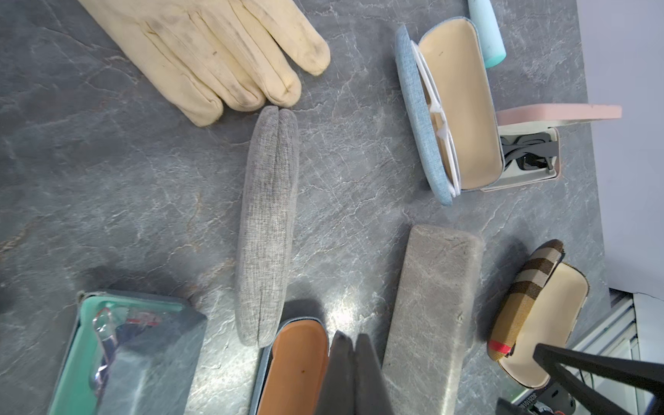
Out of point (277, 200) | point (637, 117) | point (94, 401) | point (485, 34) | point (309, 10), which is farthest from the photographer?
point (637, 117)

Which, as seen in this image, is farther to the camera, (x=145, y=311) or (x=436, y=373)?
(x=436, y=373)

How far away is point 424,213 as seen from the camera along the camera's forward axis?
0.918 feet

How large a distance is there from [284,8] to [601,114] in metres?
0.33

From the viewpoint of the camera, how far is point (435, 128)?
24.6 centimetres

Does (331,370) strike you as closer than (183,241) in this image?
Yes

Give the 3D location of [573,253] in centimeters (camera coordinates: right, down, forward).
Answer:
(37.1, 6.6, 37.5)

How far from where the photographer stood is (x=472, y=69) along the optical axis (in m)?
0.24

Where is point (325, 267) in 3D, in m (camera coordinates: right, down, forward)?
(-0.005, 0.053, 0.245)

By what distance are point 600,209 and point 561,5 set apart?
299 mm

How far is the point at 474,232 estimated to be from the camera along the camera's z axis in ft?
1.00

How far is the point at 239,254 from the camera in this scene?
17.0cm

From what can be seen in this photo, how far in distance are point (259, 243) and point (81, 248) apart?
129 millimetres

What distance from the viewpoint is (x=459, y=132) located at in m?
0.25

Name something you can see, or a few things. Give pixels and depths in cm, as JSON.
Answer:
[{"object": "soiled cream glove", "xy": [214, 46], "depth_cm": 19.8}, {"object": "closed grey woven fabric case", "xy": [268, 223], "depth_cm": 16.8}]

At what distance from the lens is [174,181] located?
0.666ft

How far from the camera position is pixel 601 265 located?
40.3 cm

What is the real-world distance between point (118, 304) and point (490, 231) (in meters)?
0.37
